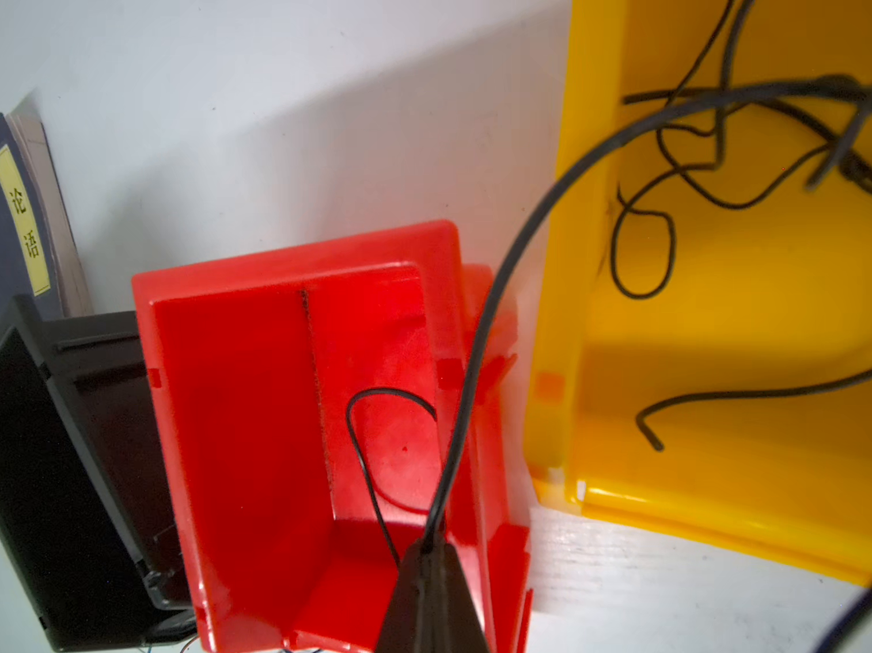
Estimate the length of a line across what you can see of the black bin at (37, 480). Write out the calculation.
Actual span ~ 18.4 cm
Edge pixels: (26, 296), (95, 648)
Span in the image = sqrt((95 - 26)**2 + (648 - 296)**2) = 359 px
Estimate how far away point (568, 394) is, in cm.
8.9
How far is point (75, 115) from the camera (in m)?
0.250
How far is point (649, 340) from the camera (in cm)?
14.5
